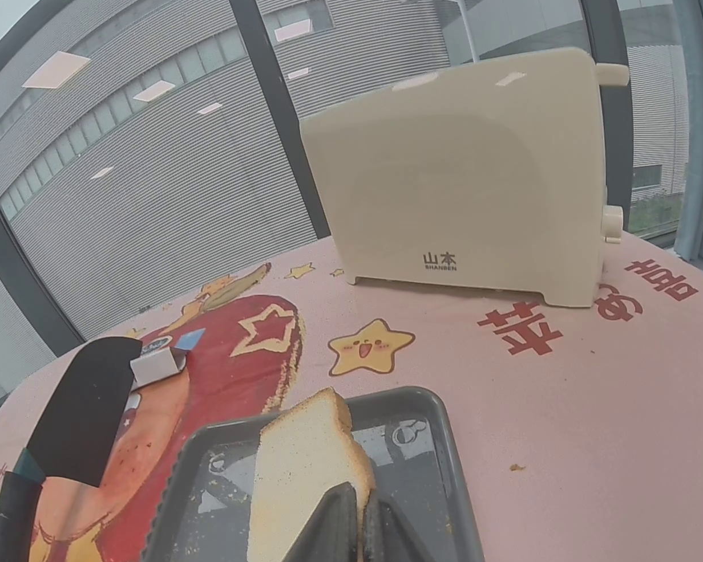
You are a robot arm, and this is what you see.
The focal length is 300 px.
Query: Does the spot at pixel [570, 525] lie farther from the camera than the spot at pixel [338, 357]?
Result: No
Query: The spot at pixel [380, 284] and the spot at pixel [619, 211]: which of them is farther from the lens?
Result: The spot at pixel [380, 284]
Query: Compute the depth of the spot at pixel [629, 302] in camera coordinates.
Result: Approx. 16.4 centimeters
Query: How much distance separates the camera from the spot at pixel [124, 424]?
Result: Approx. 21.4 centimeters
Query: What is the distance between the camera and the spot at pixel [536, 269]?
Result: Approx. 18.2 centimeters
Query: need distance the spot at pixel [380, 284] to the spot at pixel [629, 302]
Result: Approx. 21.2 centimeters
Query: Roughly how far is the spot at pixel [124, 424] from the spot at pixel [536, 269] in the actual scene?
Result: Approx. 36.6 centimeters
Query: how far is it the spot at pixel [338, 357] to the spot at pixel [570, 525]
Result: Approx. 17.1 centimeters
